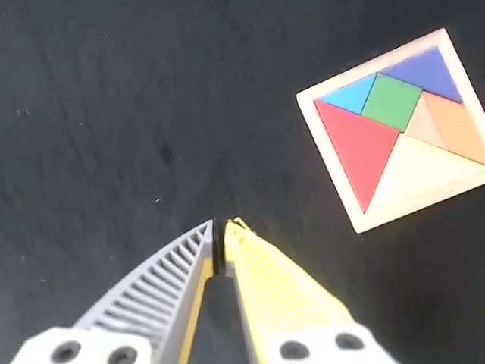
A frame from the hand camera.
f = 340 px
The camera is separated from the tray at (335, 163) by 0.273 m.
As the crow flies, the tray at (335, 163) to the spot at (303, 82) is 0.069 m.
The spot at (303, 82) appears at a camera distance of 0.278 m.
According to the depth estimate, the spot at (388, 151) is 0.268 m from the camera.
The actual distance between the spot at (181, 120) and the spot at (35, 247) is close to 0.169 m.
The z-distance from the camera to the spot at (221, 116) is 0.285 m.
